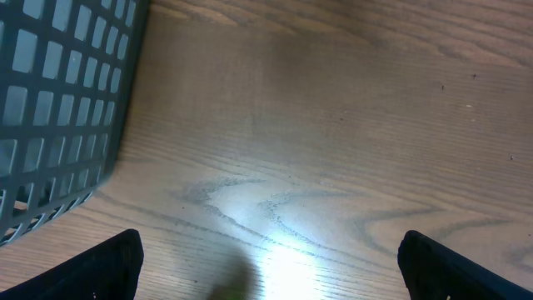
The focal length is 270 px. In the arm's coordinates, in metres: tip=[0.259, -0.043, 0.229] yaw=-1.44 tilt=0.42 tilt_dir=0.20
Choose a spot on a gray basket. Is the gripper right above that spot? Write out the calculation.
Gray basket: at (71, 38)
Spot straight below the gripper: (274, 170)
Error right in the image ~ -0.159 m
Error up in the image ~ 0.116 m
Image right, in the arm's axes = (cos(yaw), sin(yaw)) = (cos(-1.44), sin(-1.44)) = (0.130, -0.991)
Image up, in the arm's axes = (-sin(yaw), cos(yaw)) = (0.991, 0.130)
Move = error right * image right + error up * image up = -0.159 * (0.130, -0.991) + 0.116 * (0.991, 0.130) = (0.094, 0.173) m
New position = tip + move = (0.259, -0.043) + (0.094, 0.173) = (0.353, 0.130) m
Distance to move = sqrt(0.094**2 + 0.173**2) = 0.197 m
Lined up (within 0.02 m)? 0.197 >= 0.02, so no
